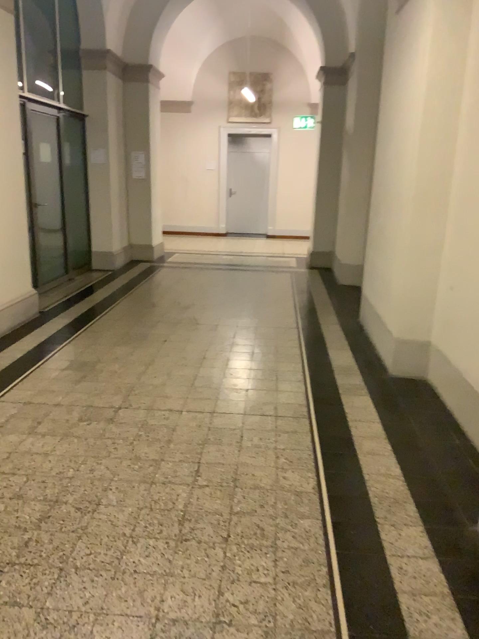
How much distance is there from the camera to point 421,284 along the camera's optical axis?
3809 millimetres

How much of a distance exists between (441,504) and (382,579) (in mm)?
627

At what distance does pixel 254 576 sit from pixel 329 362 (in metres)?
2.45

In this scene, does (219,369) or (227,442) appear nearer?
(227,442)

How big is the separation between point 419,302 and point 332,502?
1890mm

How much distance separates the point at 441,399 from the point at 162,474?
199 centimetres

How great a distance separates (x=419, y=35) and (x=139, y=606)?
3.71 meters

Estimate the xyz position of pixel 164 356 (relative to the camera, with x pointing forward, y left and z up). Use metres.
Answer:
(4.29, 0.59, -0.36)

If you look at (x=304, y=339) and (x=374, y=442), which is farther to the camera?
(x=304, y=339)

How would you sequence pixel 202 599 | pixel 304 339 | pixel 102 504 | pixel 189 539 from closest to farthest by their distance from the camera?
pixel 202 599
pixel 189 539
pixel 102 504
pixel 304 339

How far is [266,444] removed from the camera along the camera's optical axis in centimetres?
297

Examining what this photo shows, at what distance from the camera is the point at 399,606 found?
188 centimetres

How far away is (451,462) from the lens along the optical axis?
2838 millimetres

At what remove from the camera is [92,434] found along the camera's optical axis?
302 centimetres

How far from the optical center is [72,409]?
10.9ft

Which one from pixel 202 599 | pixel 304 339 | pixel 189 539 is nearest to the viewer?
pixel 202 599

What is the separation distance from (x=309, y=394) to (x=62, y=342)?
221 cm

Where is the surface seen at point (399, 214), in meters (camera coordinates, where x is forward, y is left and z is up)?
(3.91, -1.18, 0.72)

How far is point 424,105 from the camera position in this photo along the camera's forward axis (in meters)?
3.58

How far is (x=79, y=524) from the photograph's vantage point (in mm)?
2254

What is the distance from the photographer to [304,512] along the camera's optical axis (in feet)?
7.80

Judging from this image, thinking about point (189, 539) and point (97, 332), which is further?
point (97, 332)

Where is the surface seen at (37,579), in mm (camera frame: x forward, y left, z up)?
(1955, 738, -978)
